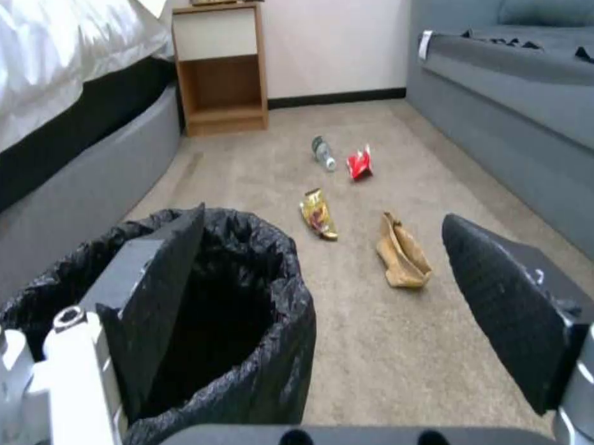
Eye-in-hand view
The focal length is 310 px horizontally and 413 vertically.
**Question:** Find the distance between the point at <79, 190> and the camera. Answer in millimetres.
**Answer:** It's 825 millimetres away.

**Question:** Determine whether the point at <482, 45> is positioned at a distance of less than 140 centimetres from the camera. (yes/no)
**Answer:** Yes.

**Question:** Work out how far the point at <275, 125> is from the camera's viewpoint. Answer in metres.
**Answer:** Looks like 1.622 metres.

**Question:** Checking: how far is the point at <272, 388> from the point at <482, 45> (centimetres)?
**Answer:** About 117.5 centimetres apart.

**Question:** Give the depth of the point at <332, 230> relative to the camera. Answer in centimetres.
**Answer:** Depth: 86.1 centimetres.

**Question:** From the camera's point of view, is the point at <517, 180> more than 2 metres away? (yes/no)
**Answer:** No.

